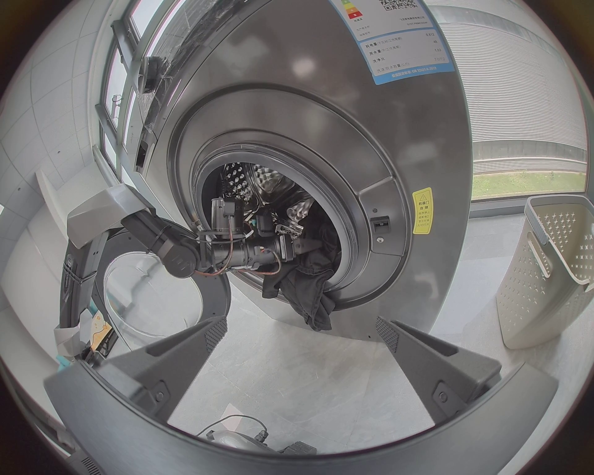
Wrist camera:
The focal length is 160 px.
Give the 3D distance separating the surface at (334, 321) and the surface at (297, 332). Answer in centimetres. 24.7 centimetres
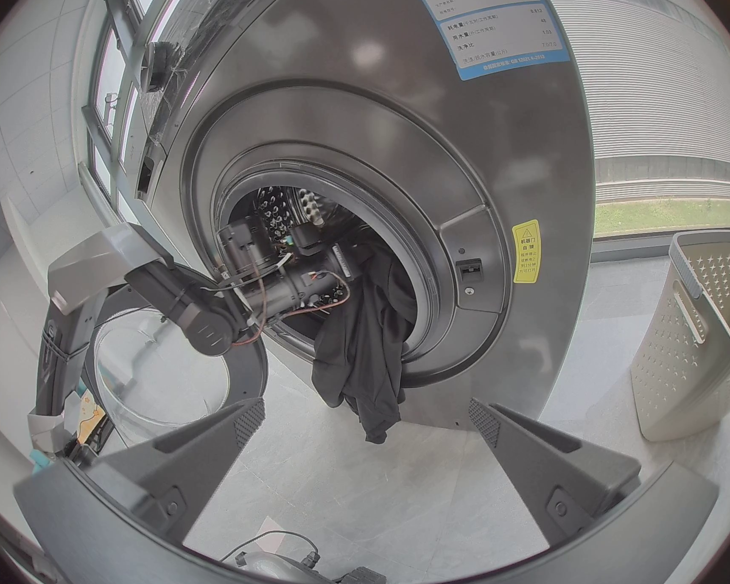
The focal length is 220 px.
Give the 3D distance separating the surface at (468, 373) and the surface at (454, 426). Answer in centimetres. 26.8 centimetres
